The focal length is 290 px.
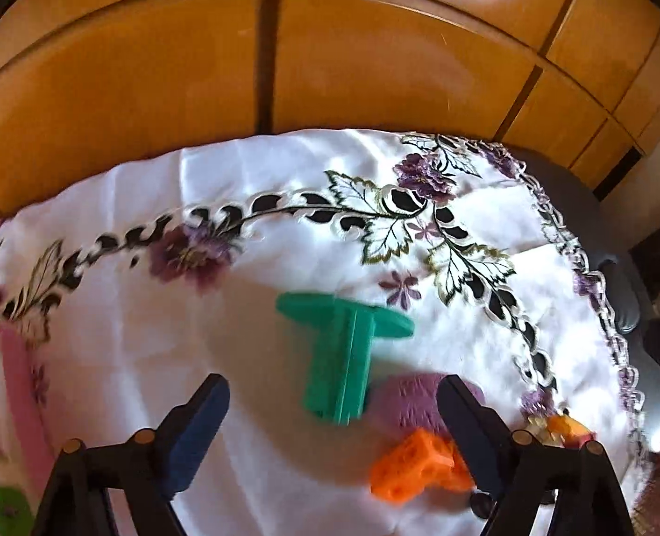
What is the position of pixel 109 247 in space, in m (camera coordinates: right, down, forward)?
(-0.162, -0.020, 0.165)

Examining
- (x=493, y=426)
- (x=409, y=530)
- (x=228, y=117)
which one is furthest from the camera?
(x=228, y=117)

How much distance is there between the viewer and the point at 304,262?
18.6 centimetres

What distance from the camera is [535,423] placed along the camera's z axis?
5.77 inches

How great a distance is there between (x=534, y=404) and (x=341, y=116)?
0.351 metres

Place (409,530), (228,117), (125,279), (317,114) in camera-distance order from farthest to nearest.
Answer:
(317,114) → (228,117) → (125,279) → (409,530)

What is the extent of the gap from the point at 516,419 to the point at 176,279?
0.249 meters

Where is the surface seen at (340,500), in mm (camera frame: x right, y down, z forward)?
(5, 121, 114)

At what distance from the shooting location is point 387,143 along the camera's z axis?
0.886 ft

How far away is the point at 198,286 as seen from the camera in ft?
0.538

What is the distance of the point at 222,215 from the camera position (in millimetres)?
195

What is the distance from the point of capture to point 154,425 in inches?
4.59

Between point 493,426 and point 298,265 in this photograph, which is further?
point 298,265

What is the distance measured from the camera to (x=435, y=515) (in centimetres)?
11.2

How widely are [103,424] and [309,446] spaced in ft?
0.402

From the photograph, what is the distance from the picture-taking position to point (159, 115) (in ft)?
0.744

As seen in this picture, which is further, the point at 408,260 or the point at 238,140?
the point at 238,140

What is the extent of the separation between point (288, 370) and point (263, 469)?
0.057 meters

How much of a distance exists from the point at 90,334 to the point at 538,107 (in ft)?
2.119

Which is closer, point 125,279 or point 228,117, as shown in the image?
point 125,279

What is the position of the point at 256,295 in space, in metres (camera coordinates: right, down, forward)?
(-0.044, 0.016, 0.168)

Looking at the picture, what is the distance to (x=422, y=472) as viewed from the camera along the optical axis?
103 millimetres

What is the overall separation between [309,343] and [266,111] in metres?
0.255
